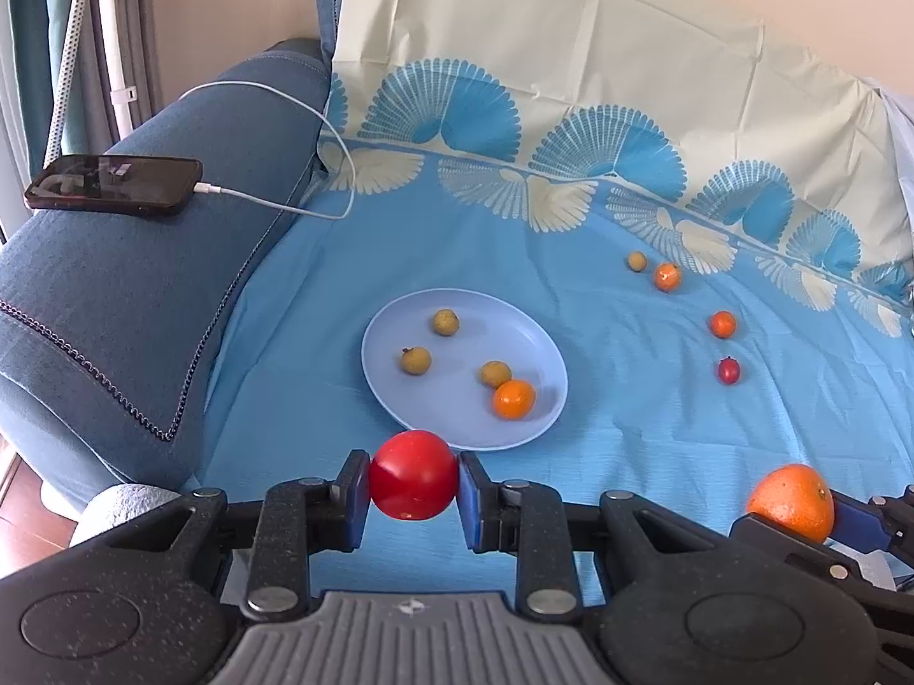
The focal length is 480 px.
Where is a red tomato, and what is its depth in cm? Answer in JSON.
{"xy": [413, 473], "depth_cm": 13.5}
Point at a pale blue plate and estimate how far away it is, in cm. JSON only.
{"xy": [385, 330], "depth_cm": 45.7}
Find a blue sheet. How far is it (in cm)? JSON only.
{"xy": [652, 431], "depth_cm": 42.8}
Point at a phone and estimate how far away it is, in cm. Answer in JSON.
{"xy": [114, 184], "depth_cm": 31.9}
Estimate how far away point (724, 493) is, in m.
0.385
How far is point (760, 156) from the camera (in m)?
0.619
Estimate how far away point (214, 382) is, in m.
0.400
